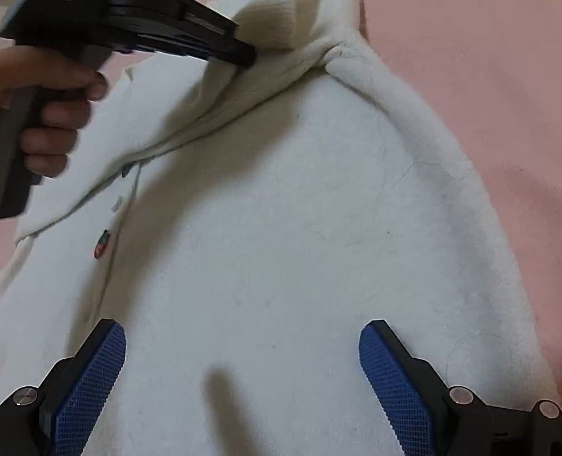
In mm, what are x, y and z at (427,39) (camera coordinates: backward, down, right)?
(-177, -115, 94)

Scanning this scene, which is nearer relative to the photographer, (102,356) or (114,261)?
(102,356)

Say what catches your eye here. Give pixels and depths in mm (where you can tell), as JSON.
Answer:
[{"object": "white knit cardigan", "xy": [270, 249], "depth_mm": 158}, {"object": "pink bedsheet", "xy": [523, 93]}, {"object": "ribbed sleeve cuff", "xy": [281, 13]}]

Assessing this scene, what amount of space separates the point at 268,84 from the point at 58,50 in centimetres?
12.9

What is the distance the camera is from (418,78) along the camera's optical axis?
0.167 m

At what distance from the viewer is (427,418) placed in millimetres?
67

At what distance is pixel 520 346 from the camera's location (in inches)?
3.17

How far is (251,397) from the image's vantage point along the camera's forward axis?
127 millimetres

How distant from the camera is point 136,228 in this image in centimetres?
22.5

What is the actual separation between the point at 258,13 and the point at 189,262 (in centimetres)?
16.3

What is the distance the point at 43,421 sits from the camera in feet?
0.182

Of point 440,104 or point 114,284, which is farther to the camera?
point 114,284

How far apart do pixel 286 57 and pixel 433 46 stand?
0.094 m

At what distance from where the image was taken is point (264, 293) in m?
0.148

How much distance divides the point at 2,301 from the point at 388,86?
1.417 feet

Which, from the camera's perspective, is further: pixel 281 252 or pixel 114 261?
pixel 114 261

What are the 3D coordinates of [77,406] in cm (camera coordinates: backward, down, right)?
(-6.8, 4.6, -5.0)

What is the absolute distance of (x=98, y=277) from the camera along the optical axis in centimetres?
22.0
